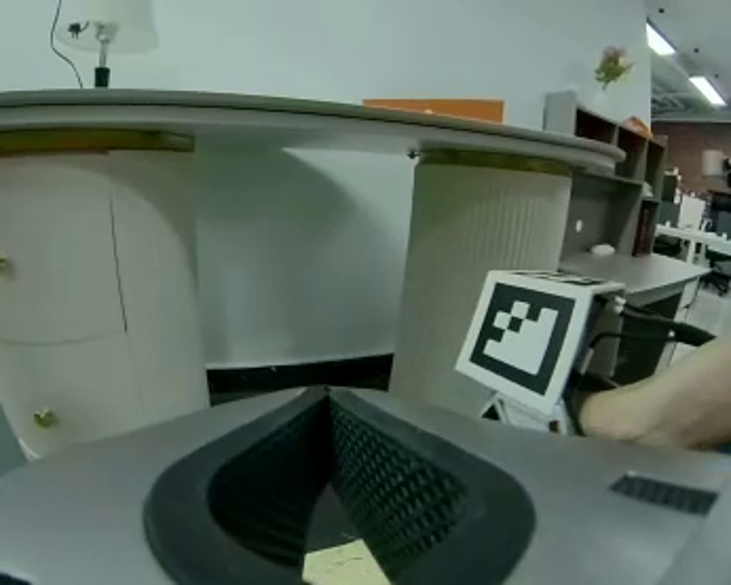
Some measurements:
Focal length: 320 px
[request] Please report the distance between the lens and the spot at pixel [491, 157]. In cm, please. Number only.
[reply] 42.1
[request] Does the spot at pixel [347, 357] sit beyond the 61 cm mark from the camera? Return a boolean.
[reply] True
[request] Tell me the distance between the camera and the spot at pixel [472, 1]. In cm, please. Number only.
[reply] 74.2
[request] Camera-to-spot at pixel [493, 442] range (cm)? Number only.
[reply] 7.4
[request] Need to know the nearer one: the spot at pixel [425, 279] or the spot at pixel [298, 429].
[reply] spot at pixel [298, 429]
